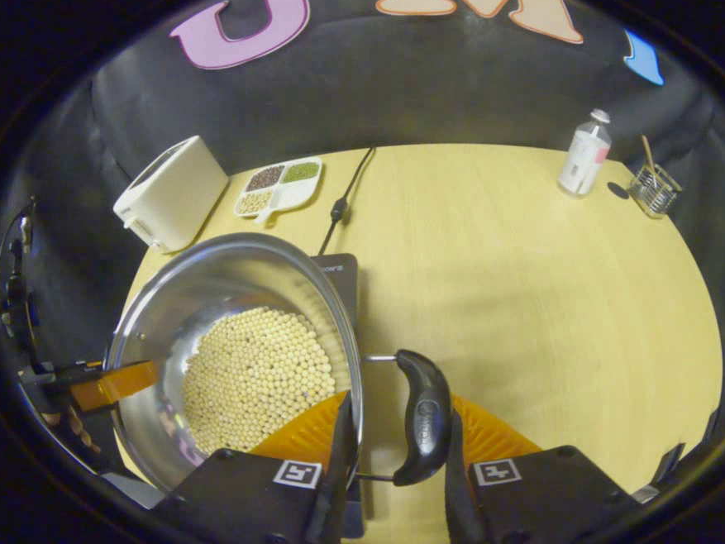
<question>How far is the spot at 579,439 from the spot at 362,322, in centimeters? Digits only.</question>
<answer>31</answer>
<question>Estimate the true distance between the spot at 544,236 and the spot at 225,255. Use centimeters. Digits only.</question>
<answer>39</answer>
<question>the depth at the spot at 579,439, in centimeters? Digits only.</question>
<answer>16</answer>
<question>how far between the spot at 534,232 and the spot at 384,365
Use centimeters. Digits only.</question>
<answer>29</answer>
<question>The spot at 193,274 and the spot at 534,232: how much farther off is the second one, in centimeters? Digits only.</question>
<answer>10</answer>
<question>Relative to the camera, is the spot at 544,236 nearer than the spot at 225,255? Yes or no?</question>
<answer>No</answer>
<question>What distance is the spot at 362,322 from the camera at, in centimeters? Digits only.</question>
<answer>30</answer>
